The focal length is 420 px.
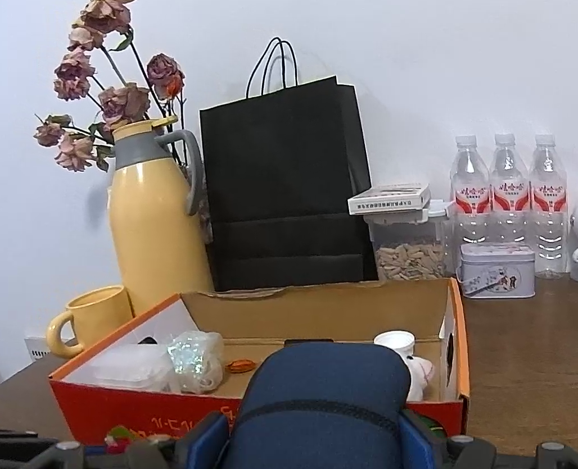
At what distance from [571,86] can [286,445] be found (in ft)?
2.258

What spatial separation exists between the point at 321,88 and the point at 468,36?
0.861 feet

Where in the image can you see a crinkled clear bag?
(197,361)

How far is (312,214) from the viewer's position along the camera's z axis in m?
0.621

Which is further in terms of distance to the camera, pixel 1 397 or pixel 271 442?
pixel 1 397

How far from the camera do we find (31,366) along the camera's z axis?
1.753 ft

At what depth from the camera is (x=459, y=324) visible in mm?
281

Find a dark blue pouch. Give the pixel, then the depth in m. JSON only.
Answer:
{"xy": [319, 414], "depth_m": 0.108}

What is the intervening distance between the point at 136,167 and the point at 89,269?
1.819 ft

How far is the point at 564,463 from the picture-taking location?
0.213 ft

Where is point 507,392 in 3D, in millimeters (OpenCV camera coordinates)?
(184, 126, 297)

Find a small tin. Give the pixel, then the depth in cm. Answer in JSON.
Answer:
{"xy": [496, 272], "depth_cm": 50.6}

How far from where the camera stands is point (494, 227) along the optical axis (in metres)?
0.575

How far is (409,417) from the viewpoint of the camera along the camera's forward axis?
11.1 cm

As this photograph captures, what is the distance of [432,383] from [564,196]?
406 mm

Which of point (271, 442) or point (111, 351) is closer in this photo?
point (271, 442)

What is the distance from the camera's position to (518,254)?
494 mm

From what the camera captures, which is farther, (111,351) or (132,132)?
(132,132)

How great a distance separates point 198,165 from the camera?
0.577 meters

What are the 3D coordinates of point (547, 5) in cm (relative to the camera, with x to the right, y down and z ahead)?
(40.1, -40.1, 51.2)
